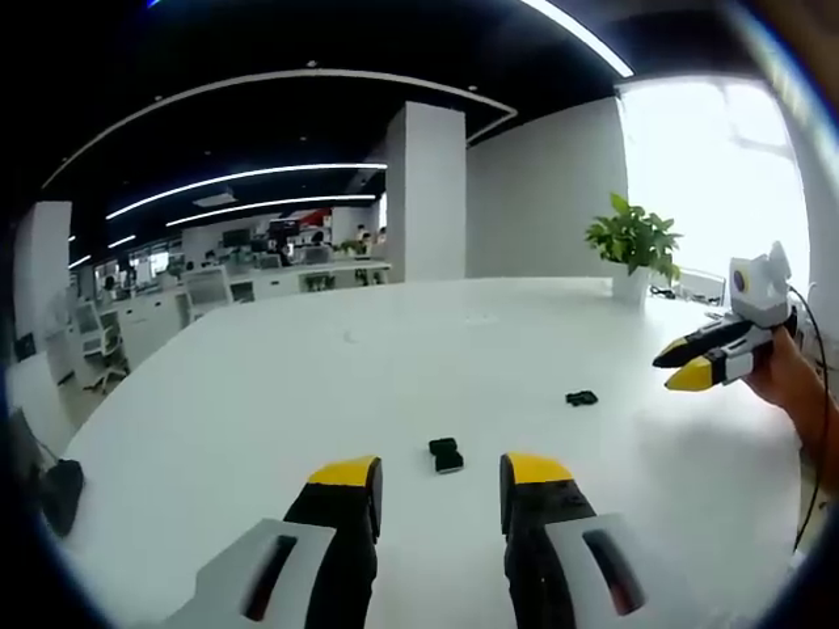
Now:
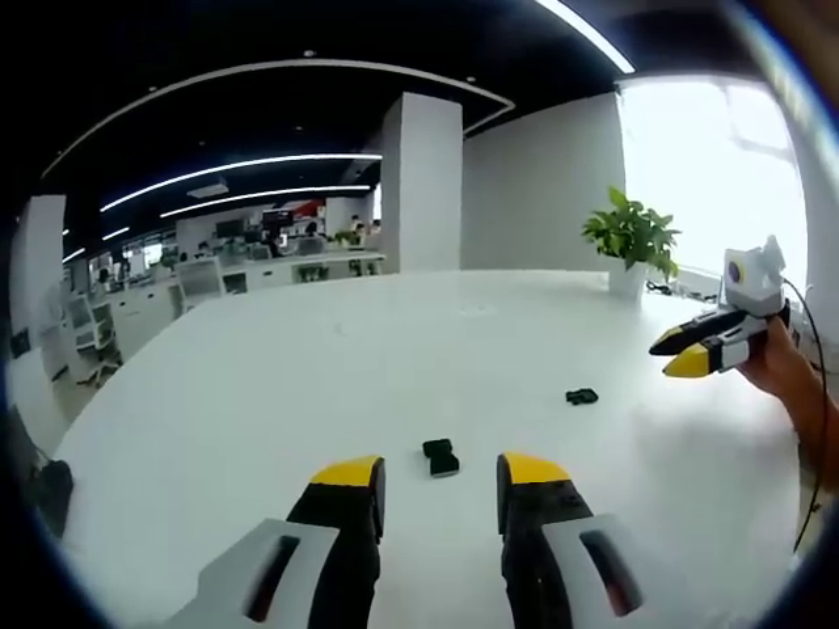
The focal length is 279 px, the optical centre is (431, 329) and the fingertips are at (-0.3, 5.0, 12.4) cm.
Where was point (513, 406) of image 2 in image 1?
[515, 409]
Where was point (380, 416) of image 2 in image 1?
[388, 417]
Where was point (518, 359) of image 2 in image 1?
[521, 364]
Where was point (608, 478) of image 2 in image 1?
[611, 479]
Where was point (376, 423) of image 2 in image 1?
[380, 426]
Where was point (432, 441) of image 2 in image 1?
[438, 440]
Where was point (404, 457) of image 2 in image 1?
[411, 455]
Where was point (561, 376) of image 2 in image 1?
[563, 379]
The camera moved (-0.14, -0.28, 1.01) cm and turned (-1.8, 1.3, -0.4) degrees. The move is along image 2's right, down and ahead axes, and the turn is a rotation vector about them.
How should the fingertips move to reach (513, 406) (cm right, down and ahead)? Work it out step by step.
Same point in image 1: (515, 409)
Lens distortion: small
Without the rotation = (515, 409) rotated by (1.8, -1.3, 0.4) degrees = (507, 400)
Shift in x = 507 − 513 = -6 px, too small to triangulate
Depth by eye ≈ 23.6 cm
Right of the camera ≈ 7.3 cm
Down from the camera ≈ 7.0 cm
Offset = (right, down, depth) − fingertips = (7.3, 7.0, 23.6) − (-0.3, 5.0, 12.4) = (7.6, 2.0, 11.2) cm
Between the fingers? no
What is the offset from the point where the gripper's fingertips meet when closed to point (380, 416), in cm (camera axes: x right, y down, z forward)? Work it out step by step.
Same point in image 1: (388, 417)
Lens distortion: small
Without the rotation = (388, 417) rotated by (1.8, -1.3, 0.4) degrees = (381, 407)
Shift in y = 407 − 416 = -9 px, too small to triangulate
Depth by eye ≈ 22.4 cm
Right of the camera ≈ -4.3 cm
Down from the camera ≈ 7.3 cm
Offset = (right, down, depth) − fingertips = (-4.3, 7.3, 22.4) − (-0.3, 5.0, 12.4) = (-4.0, 2.3, 10.0) cm
Between the fingers? no
